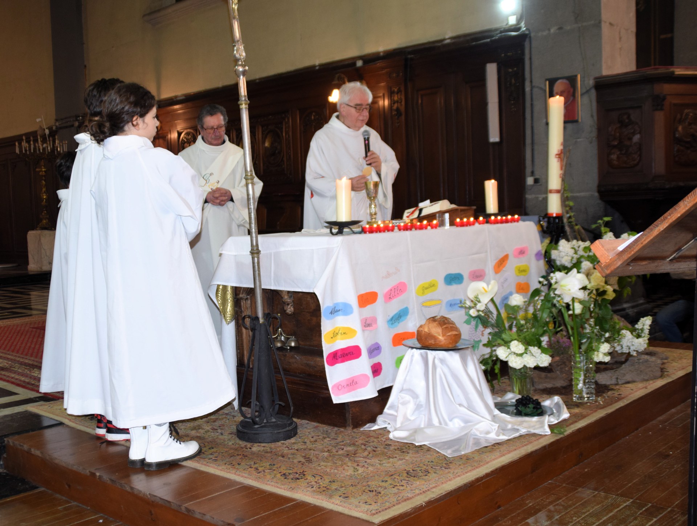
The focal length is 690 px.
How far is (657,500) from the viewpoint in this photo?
8.46 ft

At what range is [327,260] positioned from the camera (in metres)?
2.98

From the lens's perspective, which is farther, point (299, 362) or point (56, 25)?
point (56, 25)

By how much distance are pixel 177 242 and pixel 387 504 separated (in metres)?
1.30

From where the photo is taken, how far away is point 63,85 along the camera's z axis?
41.3 ft

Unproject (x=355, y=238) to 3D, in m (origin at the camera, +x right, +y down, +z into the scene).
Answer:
(0.03, -0.11, 3.01)

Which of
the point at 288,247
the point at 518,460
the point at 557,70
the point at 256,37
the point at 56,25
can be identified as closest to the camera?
the point at 518,460

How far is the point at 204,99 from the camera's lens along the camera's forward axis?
1022 centimetres

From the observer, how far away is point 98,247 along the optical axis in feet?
9.35

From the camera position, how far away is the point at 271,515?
2.20 metres

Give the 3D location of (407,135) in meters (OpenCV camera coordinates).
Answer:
(0.68, -1.48, 8.02)

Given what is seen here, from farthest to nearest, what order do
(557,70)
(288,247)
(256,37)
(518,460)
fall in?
(256,37)
(557,70)
(288,247)
(518,460)

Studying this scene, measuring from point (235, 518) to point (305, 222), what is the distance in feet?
8.36

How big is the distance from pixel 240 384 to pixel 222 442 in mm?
651

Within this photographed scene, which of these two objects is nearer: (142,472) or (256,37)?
(142,472)

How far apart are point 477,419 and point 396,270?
0.76 meters

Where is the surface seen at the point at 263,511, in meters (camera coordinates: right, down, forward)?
(-0.28, 0.80, 2.23)

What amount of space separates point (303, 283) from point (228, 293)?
0.51 m

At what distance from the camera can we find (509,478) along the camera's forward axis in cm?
260

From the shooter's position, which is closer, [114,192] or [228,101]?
[114,192]

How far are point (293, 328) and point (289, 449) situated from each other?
71cm

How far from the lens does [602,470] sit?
2920mm

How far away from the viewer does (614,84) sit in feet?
20.3
